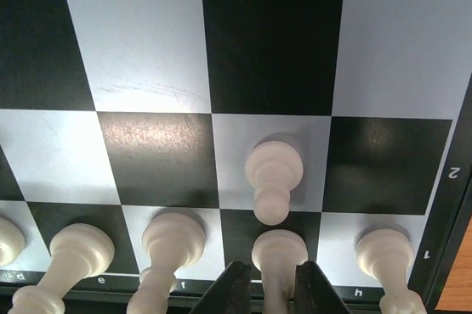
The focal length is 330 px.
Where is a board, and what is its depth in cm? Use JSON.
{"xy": [146, 73], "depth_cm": 8.3}
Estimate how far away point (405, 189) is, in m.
0.10
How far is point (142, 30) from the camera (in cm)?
7.8
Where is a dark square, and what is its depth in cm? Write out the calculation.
Location: (273, 30)
Edges: (207, 46), (337, 48)
Size in pixels = √((337 - 207)² + (48 - 46)²) = 130 px
Actual size ≈ 3.1 cm
Depth = focal length · actual size / size in pixels = 330 · 3.1 / 130 = 7.9 cm
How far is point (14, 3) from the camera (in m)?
0.08
